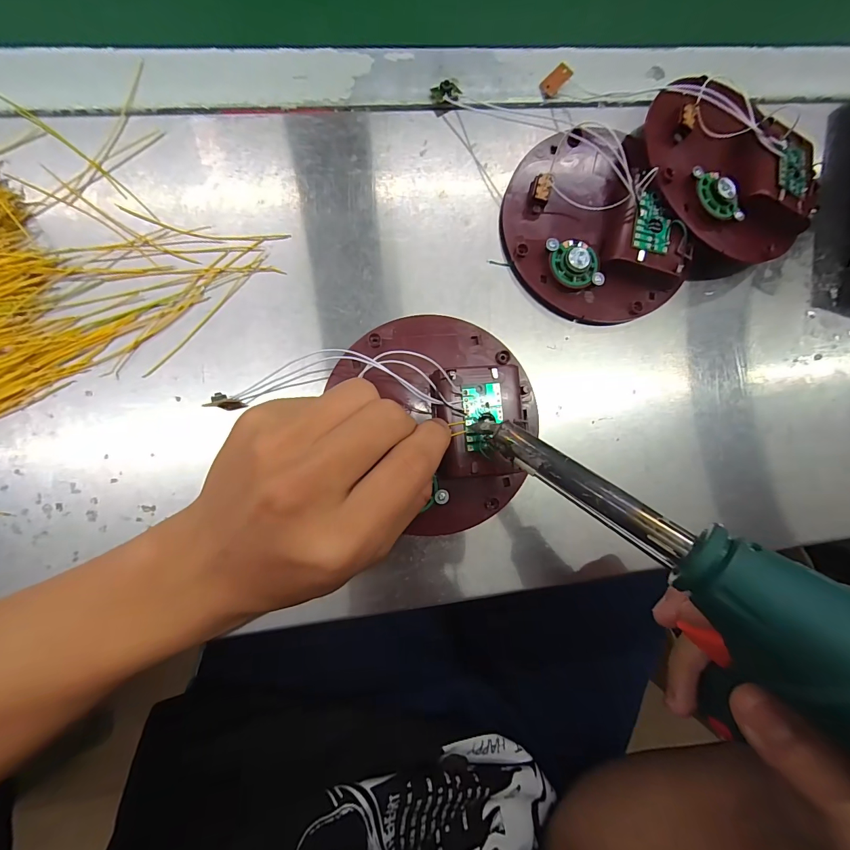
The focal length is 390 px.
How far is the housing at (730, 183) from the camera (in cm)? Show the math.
Edge pixels: (646, 115), (807, 227)
True span ≈ 12.1 cm
Span in pixels = sqrt((807 - 646)^2 + (227 - 115)^2) = 196 px
Depth = focal length * true span / span in pixels = 390 * 12.1 / 196 = 24.1 cm
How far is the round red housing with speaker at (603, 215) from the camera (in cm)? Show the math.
Edge pixels: (593, 125), (593, 326)
True span ≈ 11.9 cm
Span in pixels = 326 - 125 = 201 px
Depth = focal length * true span / span in pixels = 390 * 11.9 / 201 = 23.1 cm
